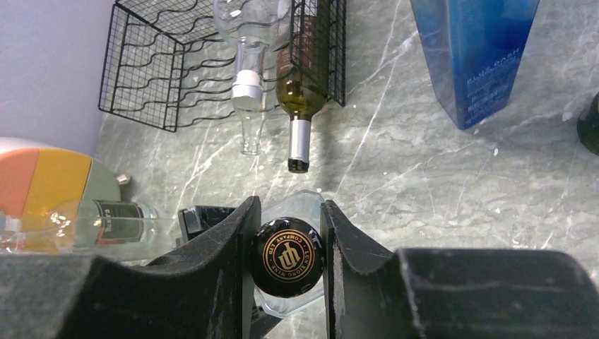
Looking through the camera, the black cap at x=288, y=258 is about 10.8 centimeters away.
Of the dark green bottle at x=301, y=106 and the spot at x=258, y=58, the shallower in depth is the spot at x=258, y=58.
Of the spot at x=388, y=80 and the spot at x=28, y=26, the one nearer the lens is the spot at x=388, y=80.
